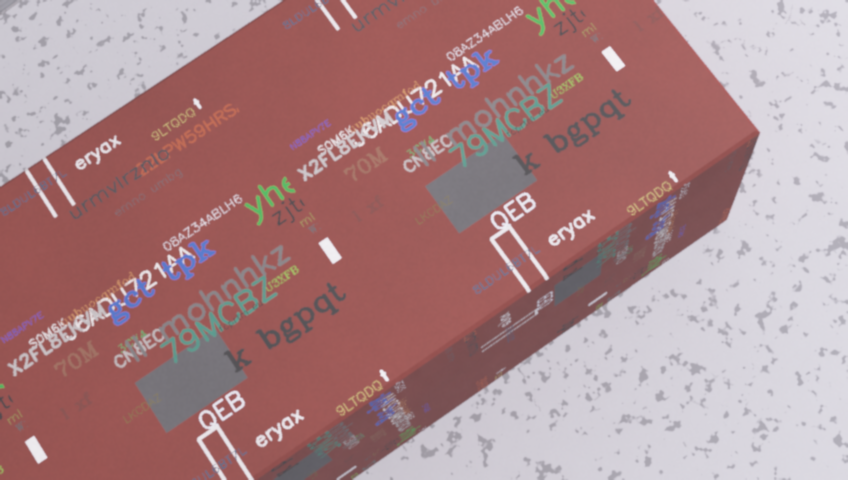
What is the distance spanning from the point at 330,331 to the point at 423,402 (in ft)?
0.129

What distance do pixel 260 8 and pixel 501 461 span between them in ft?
0.432

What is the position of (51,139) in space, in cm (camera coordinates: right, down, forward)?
(-9.5, -2.6, 40.0)

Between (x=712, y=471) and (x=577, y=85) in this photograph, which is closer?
(x=577, y=85)

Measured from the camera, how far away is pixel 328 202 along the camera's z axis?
1.050 feet

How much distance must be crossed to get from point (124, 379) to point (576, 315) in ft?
0.358

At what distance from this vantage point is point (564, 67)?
0.324m

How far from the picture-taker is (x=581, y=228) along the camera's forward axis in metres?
0.314

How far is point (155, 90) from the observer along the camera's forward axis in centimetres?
33.0

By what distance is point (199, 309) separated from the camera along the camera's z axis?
1.038ft

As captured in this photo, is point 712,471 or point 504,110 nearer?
point 504,110

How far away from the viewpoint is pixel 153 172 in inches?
12.79

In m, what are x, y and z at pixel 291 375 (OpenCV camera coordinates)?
(-0.026, 0.027, 0.311)

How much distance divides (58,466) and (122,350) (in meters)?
0.026

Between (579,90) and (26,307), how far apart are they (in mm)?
121

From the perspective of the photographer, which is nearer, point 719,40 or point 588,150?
point 588,150

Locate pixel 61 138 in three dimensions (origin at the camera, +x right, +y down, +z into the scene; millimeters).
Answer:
(-92, -26, 400)

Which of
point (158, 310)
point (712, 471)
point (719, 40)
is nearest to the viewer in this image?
point (158, 310)

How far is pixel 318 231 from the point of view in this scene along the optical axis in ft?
1.045

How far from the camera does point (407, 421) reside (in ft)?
1.149

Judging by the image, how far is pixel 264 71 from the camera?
1.079 feet

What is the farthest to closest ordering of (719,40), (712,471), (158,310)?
(719,40) → (712,471) → (158,310)

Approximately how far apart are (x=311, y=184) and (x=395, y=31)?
37 millimetres
